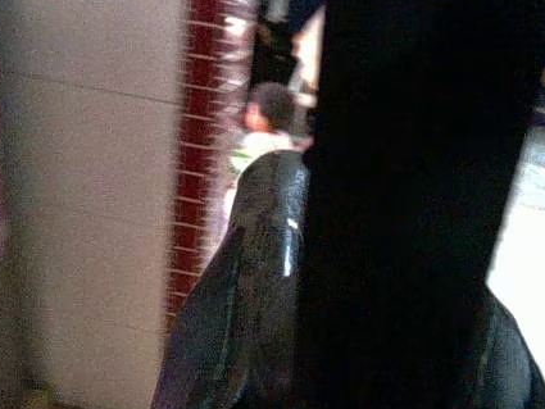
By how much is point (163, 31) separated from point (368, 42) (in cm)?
78.5

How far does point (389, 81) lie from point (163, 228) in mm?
877

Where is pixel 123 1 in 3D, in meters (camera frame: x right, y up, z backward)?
(-0.222, 0.304, -0.772)

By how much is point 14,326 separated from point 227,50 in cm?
61.2

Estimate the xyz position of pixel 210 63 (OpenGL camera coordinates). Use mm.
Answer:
(-92, 213, -779)

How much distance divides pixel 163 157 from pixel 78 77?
7.20 inches

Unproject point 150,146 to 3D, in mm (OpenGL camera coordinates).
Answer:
(-197, 95, -853)

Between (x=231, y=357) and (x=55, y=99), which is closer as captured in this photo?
(x=231, y=357)

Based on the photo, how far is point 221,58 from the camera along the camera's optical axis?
2.547 feet

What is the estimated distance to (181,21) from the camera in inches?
30.04

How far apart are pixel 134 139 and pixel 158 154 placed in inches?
1.84

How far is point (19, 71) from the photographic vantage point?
2.770 feet

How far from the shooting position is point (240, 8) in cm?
80.6

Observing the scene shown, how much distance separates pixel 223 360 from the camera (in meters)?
0.061

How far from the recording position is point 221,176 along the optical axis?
0.868 meters

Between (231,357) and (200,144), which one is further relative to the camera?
(200,144)

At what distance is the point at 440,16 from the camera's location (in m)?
0.050

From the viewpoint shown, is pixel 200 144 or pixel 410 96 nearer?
pixel 410 96

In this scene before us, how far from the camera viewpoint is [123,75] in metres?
0.818

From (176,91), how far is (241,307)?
78.1cm

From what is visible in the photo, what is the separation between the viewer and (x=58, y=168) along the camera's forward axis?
0.899 meters
